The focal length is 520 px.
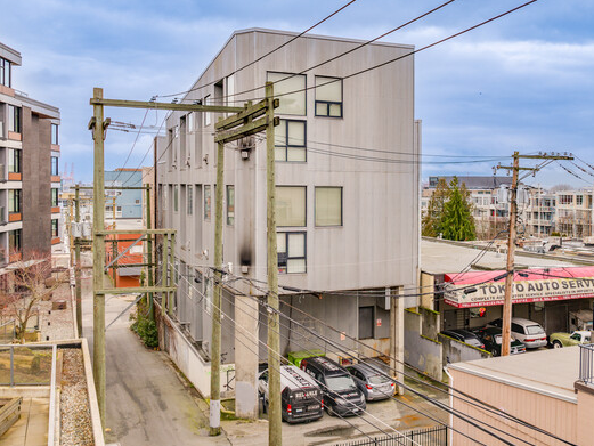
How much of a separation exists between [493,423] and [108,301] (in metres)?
46.1

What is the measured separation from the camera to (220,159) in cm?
1646

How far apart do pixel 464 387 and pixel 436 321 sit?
10.8 metres

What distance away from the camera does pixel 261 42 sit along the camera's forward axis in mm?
21160

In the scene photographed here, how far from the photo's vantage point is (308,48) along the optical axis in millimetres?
22012

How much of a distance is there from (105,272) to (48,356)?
3.19m

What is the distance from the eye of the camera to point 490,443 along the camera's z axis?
15.4 meters

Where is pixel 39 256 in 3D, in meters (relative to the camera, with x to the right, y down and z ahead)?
(-19.23, 2.46, 38.01)

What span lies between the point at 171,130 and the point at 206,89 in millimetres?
12145

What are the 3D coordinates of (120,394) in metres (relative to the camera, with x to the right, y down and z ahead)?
(-8.38, 8.10, 24.35)

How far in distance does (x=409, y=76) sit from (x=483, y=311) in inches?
661

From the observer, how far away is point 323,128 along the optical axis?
22.4 m

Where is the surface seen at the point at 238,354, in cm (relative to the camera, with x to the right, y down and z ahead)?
(-240, 538, 2127)

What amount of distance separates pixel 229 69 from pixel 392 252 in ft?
36.0

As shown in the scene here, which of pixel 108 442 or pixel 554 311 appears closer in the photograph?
pixel 108 442

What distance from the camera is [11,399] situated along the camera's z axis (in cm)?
1321

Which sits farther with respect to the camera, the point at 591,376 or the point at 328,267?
the point at 328,267

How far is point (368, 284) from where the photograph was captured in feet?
77.1

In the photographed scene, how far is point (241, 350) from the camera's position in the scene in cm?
2126

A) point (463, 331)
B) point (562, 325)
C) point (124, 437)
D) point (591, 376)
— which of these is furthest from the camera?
point (562, 325)

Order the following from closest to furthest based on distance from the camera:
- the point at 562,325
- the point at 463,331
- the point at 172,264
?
the point at 172,264, the point at 463,331, the point at 562,325

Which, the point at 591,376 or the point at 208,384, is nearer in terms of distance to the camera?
the point at 591,376

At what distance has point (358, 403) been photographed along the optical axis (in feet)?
69.5
